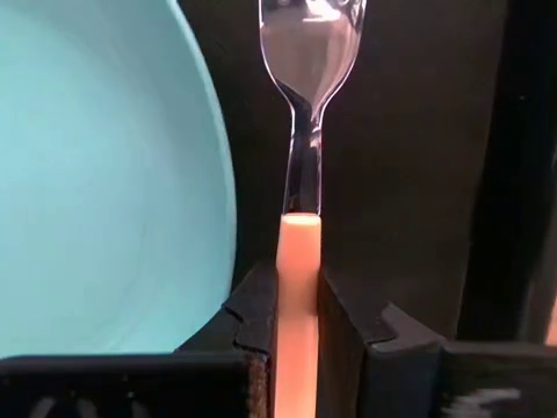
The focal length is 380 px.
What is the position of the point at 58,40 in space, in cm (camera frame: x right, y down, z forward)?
(-8.5, -6.5, 13.9)

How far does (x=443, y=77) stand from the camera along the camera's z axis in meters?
0.138

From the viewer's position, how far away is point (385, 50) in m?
0.138

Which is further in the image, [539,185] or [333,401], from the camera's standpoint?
[539,185]

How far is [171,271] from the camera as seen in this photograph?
15.4 centimetres

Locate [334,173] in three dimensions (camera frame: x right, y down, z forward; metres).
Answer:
(0.021, -0.014, 0.147)

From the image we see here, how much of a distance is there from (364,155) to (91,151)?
10.9 centimetres

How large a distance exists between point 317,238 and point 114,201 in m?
0.096

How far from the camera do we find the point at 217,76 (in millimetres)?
143

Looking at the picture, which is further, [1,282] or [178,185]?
[1,282]

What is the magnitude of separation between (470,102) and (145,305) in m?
0.152

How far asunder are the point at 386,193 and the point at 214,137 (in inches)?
2.72

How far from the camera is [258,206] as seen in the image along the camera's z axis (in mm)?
152

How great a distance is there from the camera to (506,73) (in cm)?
13.3

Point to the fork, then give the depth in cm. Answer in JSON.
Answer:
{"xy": [303, 138], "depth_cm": 10.1}

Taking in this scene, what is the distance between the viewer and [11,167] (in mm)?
153

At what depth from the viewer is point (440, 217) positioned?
0.485 feet

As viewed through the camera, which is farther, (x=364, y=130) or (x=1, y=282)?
(x=1, y=282)
